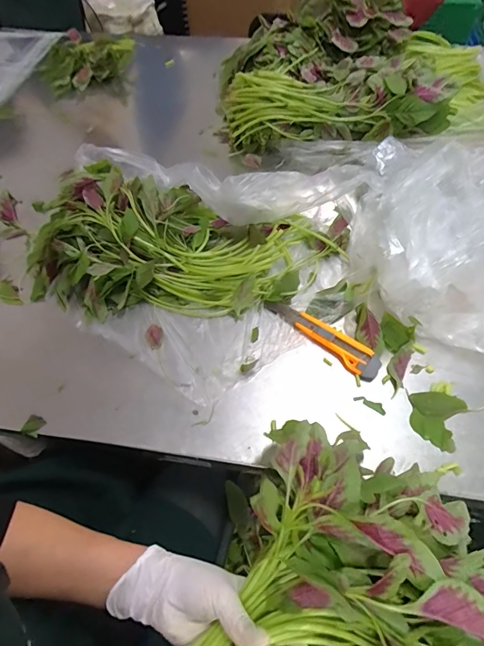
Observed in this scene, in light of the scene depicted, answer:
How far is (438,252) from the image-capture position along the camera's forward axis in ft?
1.60

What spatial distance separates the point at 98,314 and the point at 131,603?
40.2cm

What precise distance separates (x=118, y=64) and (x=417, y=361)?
3.804 ft

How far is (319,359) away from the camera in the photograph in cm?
56.4

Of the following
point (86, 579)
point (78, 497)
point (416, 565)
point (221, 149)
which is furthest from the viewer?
point (221, 149)

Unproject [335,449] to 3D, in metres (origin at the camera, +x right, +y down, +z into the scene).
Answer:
(0.101, 0.135, 0.414)

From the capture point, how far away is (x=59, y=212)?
661 mm

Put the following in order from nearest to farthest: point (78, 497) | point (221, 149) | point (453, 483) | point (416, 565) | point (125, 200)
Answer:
point (416, 565)
point (453, 483)
point (78, 497)
point (125, 200)
point (221, 149)

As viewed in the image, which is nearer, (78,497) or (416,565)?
(416,565)

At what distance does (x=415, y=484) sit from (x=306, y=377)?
0.657 ft

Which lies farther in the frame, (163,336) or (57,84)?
(57,84)

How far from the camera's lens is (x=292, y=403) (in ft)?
1.72

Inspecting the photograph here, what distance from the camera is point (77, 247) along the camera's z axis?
0.61 metres

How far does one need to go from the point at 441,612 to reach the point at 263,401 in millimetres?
285

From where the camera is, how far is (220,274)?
643mm

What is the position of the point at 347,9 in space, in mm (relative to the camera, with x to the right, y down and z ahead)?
(256, -761, 938)

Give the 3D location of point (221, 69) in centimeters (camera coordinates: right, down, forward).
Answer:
(-5.6, -68.1, 104.0)

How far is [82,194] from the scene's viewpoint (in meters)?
0.64

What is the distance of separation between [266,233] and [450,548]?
0.50m

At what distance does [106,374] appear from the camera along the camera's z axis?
0.56m

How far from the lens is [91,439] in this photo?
50.7cm

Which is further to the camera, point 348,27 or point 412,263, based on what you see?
point 348,27

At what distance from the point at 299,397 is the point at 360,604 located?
0.823ft
